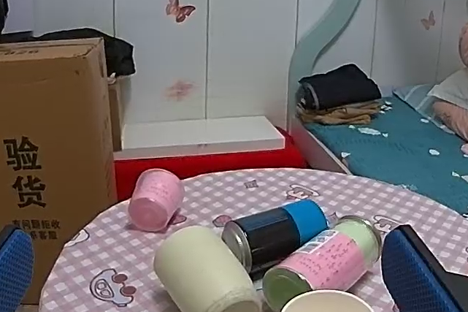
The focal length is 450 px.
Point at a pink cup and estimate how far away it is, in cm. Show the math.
Position in the image: (155, 199)
Endpoints: (144, 232), (167, 170)
Span in pixels = √((167 - 144)² + (232 - 170)²) = 66 px
Physical span ≈ 8.9 cm
Distance from the camera = focal length × physical span / span in pixels = 450 × 8.9 / 66 = 60.7 cm
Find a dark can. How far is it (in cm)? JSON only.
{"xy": [277, 230], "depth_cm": 47.3}
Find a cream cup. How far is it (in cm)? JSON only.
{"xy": [206, 283], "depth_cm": 37.8}
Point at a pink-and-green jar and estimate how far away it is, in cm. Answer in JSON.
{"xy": [320, 258], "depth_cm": 40.5}
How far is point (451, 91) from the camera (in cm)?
169.0
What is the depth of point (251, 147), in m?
1.698
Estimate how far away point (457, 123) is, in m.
1.610
